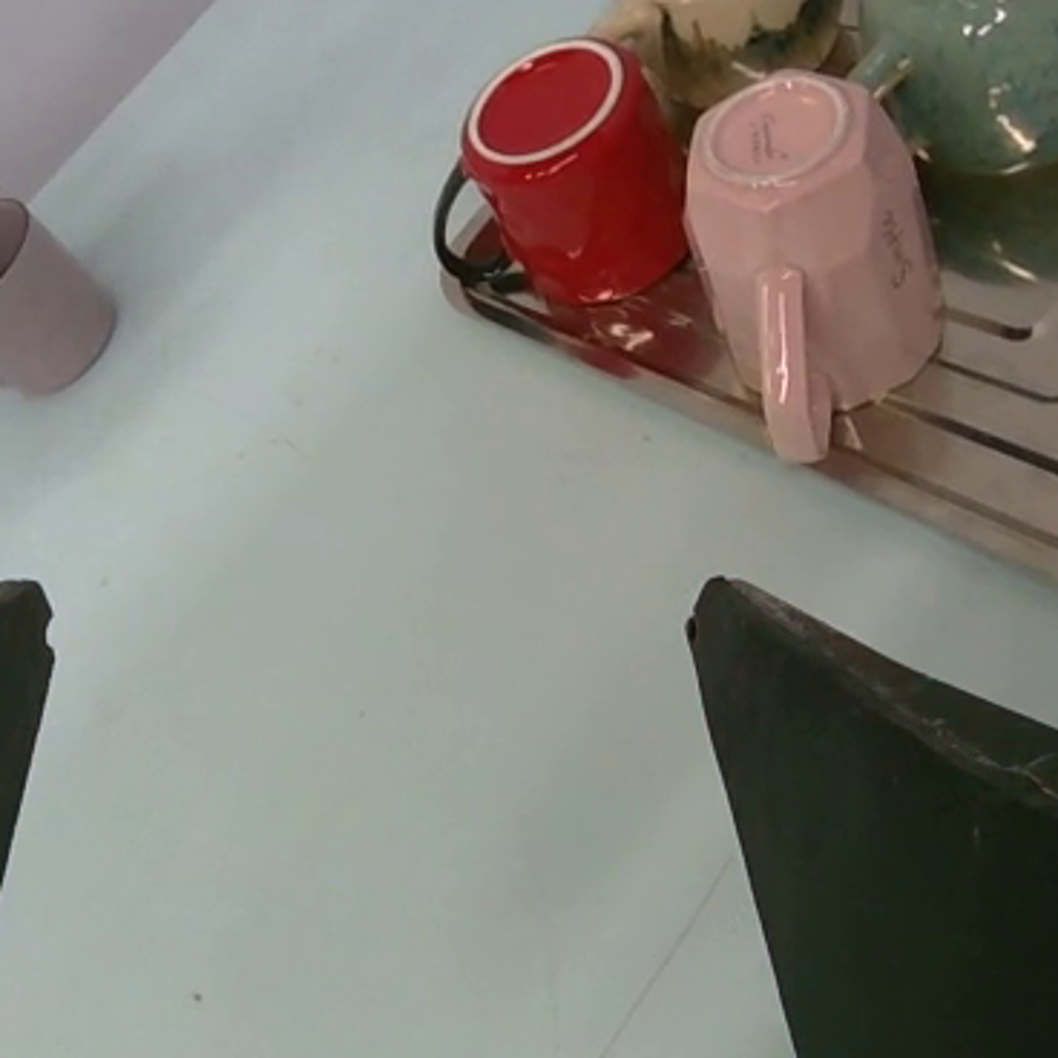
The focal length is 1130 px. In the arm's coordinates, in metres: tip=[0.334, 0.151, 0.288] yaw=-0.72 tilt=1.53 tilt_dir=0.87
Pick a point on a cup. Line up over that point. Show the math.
Cup: pixel (809, 214)
Where the gripper would land: (768, 1006)
Gap right in the image ≈ 0.077 m
Gap up in the image ≈ 0.208 m
Image right, in the arm's axes = (cos(yaw), sin(yaw)) = (cos(-0.72), sin(-0.72)) = (0.752, -0.659)
Image up, in the arm's axes = (-sin(yaw), cos(yaw)) = (0.659, 0.752)
Move = gap right × image right + gap up × image up = 0.077 × (0.752, -0.659) + 0.208 × (0.659, 0.752) = (0.195, 0.106) m
Target = tip + move = (0.334, 0.151) + (0.195, 0.106) = (0.529, 0.257) m
Distance to move = √(0.195² + 0.106²) = 0.222 m
Lined up to begin with (within 0.02 m)? 0.222 ≥ 0.02, so no
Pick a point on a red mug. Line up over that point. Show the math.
Red mug: pixel (573, 153)
Where the gripper would land: (768, 1006)
Gap right in the image ≈ 0.002 m
Gap up in the image ≈ 0.301 m
Image right, in the arm's axes = (cos(yaw), sin(yaw)) = (cos(-0.72), sin(-0.72)) = (0.752, -0.659)
Image up, in the arm's axes = (-sin(yaw), cos(yaw)) = (0.659, 0.752)
Move = gap right × image right + gap up × image up = 0.002 × (0.752, -0.659) + 0.301 × (0.659, 0.752) = (0.200, 0.225) m
Target = tip + move = (0.334, 0.151) + (0.200, 0.225) = (0.534, 0.376) m
Distance to move = √(0.200² + 0.225²) = 0.301 m
Lined up to begin with (within 0.02 m)? 0.301 ≥ 0.02, so no
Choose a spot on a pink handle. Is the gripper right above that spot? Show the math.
Pink handle: pixel (797, 398)
Where the gripper would land: (768, 1006)
Gap right in the image ≈ 0.058 m
Gap up in the image ≈ 0.177 m
Image right, in the arm's axes = (cos(yaw), sin(yaw)) = (cos(-0.72), sin(-0.72)) = (0.752, -0.659)
Image up, in the arm's axes = (-sin(yaw), cos(yaw)) = (0.659, 0.752)
Move = gap right × image right + gap up × image up = 0.058 × (0.752, -0.659) + 0.177 × (0.659, 0.752) = (0.160, 0.095) m
Target = tip + move = (0.334, 0.151) + (0.160, 0.095) = (0.494, 0.246) m
Distance to move = √(0.160² + 0.095²) = 0.186 m
Lined up (within 0.02 m)? 0.186 ≥ 0.02, so no
